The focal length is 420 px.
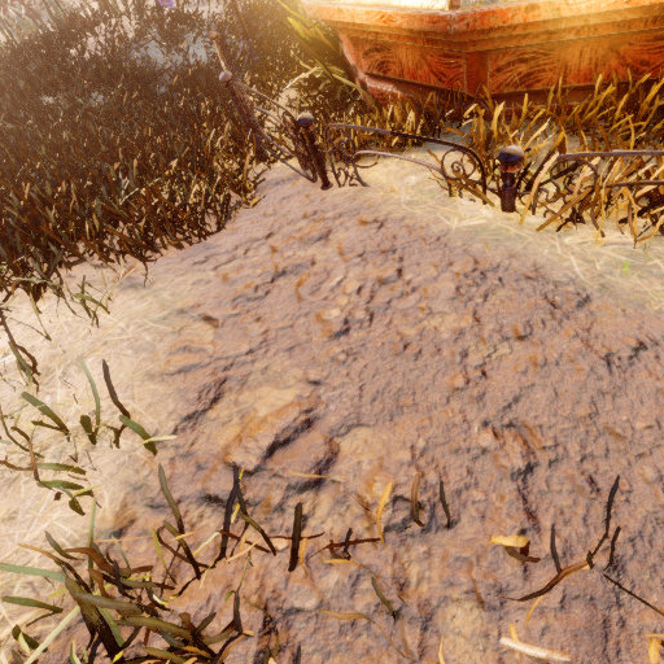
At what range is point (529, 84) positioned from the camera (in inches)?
155

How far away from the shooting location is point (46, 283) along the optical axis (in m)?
3.01

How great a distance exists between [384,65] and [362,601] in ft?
17.8

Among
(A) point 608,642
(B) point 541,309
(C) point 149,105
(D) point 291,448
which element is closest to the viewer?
(A) point 608,642

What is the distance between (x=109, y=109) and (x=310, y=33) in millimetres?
3852

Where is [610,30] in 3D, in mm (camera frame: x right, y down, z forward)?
(2288, -2471, 3295)

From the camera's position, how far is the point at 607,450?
4.94ft

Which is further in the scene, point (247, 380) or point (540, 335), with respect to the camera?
point (247, 380)

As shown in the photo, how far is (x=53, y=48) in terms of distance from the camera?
965 centimetres

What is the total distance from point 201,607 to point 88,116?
28.3ft

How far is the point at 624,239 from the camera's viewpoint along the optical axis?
2.67 m

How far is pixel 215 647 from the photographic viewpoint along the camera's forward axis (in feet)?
4.55

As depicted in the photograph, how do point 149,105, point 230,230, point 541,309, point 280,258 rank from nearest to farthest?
point 541,309 < point 280,258 < point 230,230 < point 149,105

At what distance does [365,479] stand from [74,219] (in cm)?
344

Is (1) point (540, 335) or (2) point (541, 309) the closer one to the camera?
(1) point (540, 335)

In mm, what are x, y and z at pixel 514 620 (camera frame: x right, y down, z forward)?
(574, 908, 1248)

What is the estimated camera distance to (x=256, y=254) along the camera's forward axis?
3.36 metres

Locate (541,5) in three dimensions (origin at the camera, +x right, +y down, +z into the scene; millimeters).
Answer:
(1613, -2498, 3123)

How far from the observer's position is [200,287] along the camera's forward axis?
3087 mm

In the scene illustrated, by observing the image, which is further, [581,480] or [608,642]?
[581,480]

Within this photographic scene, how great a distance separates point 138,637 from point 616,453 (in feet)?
6.02

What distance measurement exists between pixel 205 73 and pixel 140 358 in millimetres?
8194

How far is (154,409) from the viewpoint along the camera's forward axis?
7.25ft
